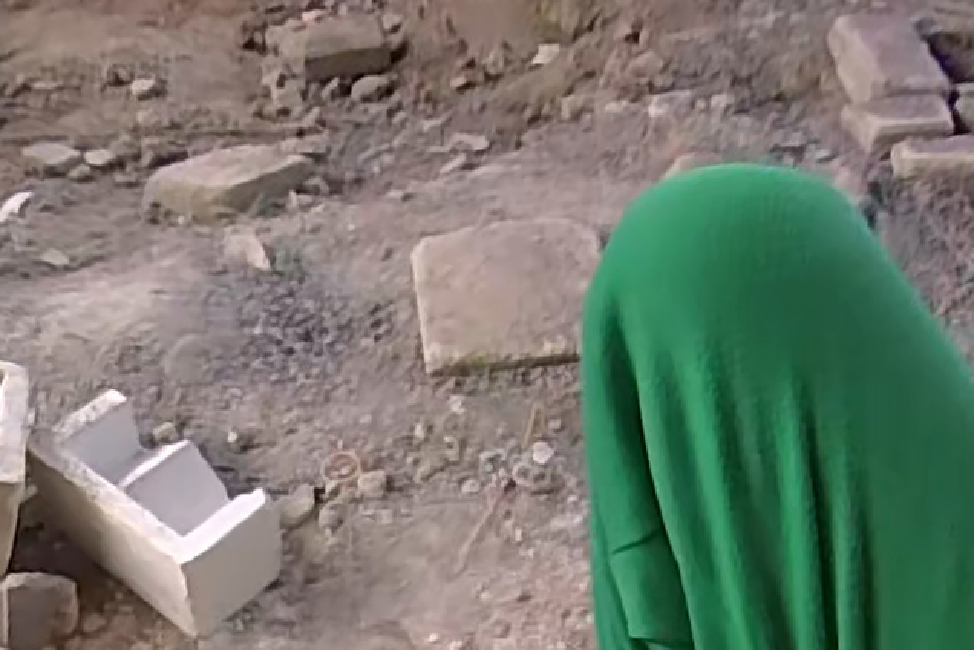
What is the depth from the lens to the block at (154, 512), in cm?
86.2
